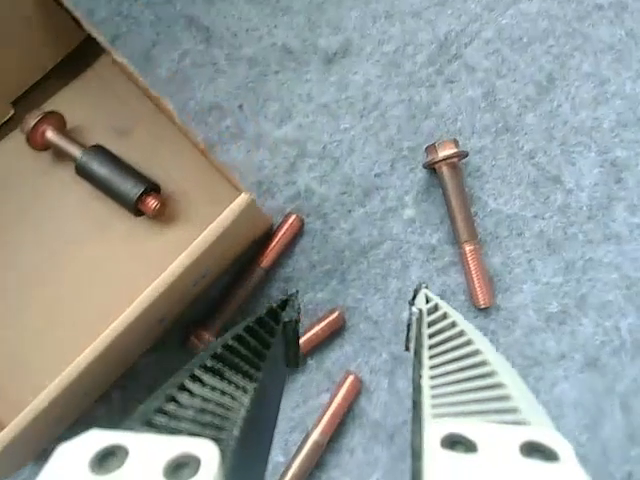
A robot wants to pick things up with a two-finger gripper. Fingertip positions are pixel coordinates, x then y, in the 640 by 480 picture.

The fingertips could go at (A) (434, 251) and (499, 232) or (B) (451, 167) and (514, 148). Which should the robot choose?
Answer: A

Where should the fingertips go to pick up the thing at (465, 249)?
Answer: [[424, 232], [498, 219]]

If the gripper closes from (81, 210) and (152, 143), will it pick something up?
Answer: Yes

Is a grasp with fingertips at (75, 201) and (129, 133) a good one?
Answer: Yes

